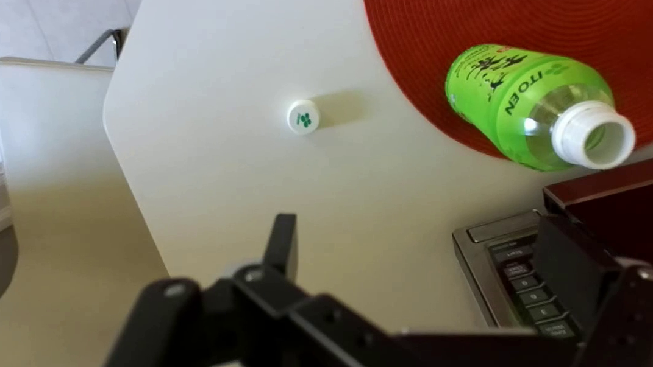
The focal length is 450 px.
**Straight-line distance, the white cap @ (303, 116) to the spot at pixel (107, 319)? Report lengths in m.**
I'd say 0.629 metres.

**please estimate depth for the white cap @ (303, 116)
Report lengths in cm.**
I'd say 40.4 centimetres.

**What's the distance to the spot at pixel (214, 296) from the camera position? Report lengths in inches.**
Roughly 4.5 inches from the viewpoint.

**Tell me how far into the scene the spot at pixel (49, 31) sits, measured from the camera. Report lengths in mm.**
I'd estimate 1134 millimetres.

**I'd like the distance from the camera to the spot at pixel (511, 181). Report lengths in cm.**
Maybe 42.8 centimetres.

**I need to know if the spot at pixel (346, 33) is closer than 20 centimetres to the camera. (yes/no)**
No

